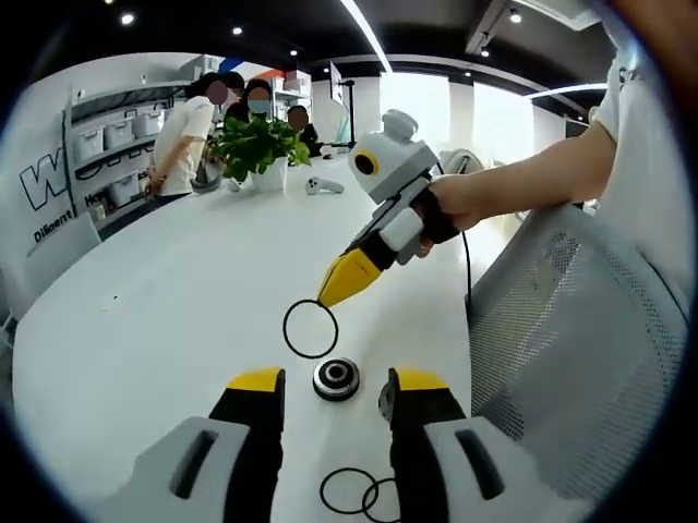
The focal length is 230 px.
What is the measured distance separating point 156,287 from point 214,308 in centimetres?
16.8

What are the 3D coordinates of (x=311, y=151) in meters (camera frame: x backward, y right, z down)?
(-1.741, -0.277, -0.947)

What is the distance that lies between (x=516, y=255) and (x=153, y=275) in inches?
24.60

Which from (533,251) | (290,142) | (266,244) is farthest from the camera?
(290,142)

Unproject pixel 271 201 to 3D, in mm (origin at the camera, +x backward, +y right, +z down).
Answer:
(-699, -238, -209)

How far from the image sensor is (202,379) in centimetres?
18.9

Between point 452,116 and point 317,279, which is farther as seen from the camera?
point 452,116

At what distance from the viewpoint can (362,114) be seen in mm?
4675

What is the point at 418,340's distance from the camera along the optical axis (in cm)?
24.2

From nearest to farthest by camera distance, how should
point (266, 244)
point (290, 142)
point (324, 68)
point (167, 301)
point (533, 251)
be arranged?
point (533, 251) < point (167, 301) < point (266, 244) < point (290, 142) < point (324, 68)

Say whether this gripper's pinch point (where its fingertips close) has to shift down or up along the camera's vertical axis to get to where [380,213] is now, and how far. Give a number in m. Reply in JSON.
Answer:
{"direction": "up", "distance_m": 0.113}

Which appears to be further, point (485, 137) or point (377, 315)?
point (485, 137)

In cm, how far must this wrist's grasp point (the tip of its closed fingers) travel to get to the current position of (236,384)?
6.1

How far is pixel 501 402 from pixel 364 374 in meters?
0.157

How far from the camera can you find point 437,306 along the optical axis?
28.7 cm

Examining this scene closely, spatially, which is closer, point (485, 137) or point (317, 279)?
point (317, 279)

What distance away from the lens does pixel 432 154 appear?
0.191 meters

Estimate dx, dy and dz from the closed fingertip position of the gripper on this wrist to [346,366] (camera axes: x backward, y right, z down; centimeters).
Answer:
(-8.1, -0.2, 3.4)

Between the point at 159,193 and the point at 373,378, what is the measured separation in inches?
55.84

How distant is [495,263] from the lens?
268 millimetres

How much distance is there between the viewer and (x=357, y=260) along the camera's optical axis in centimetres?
16.6

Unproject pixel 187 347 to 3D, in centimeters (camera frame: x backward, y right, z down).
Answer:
(-22.3, -19.5, 10.1)

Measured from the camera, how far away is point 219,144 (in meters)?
0.646

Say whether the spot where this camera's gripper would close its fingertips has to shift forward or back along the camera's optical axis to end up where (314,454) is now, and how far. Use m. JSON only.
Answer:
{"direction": "forward", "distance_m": 0.024}

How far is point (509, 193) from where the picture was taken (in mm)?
199

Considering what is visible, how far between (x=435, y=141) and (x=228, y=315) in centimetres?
565.2

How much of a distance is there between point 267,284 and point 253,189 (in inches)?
27.51
